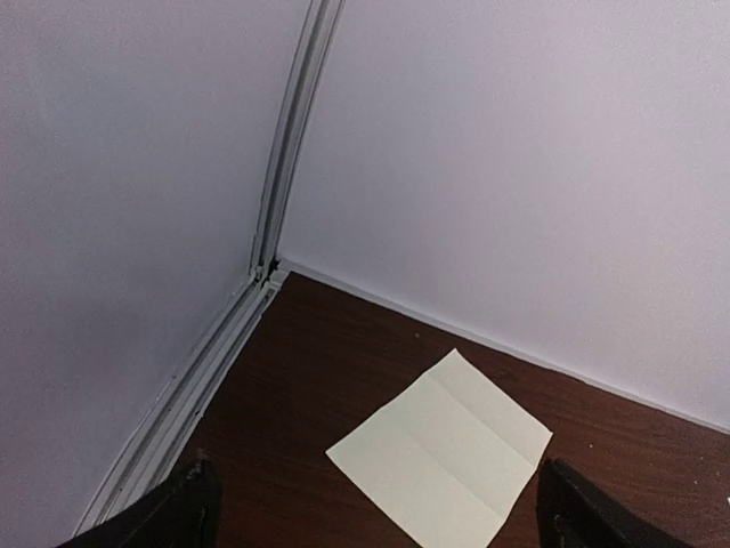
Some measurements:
Q1. From this vantage point, how far off is the spot at pixel (112, 296)?
A1. 22.5 cm

Q2. Estimate the distance between the camera and the spot at pixel (175, 172).
A2. 25.7 cm

Q3. Where along the depth axis is the spot at pixel (538, 361), counting from the camera?
A3. 59.4 cm

